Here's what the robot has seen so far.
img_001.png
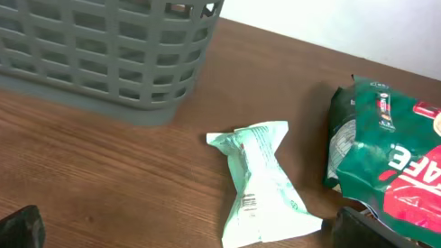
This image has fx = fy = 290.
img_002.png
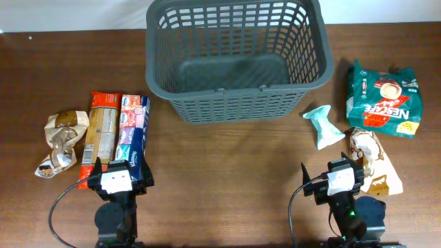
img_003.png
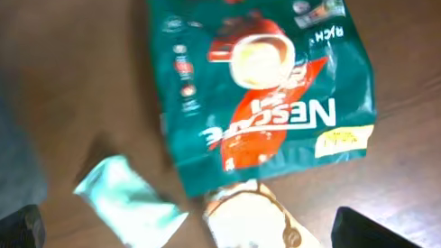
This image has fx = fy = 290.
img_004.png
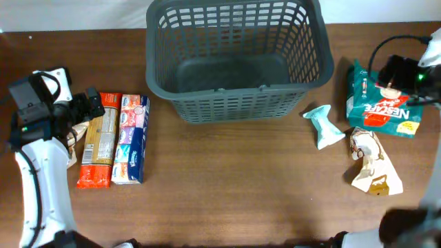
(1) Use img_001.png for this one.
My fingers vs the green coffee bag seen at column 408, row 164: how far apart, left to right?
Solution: Right by 0.200 meters.
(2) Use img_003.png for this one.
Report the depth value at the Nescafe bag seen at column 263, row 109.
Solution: 0.274 meters.
